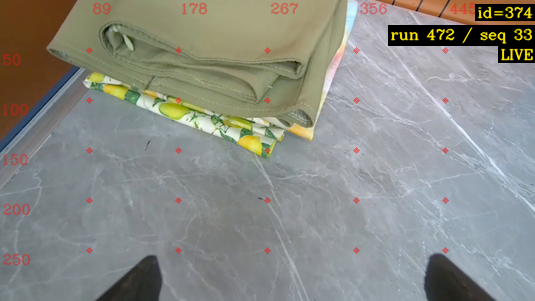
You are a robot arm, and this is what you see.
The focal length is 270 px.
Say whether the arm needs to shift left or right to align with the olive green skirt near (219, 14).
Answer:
left
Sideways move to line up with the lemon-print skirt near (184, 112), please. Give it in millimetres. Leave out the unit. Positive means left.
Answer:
95
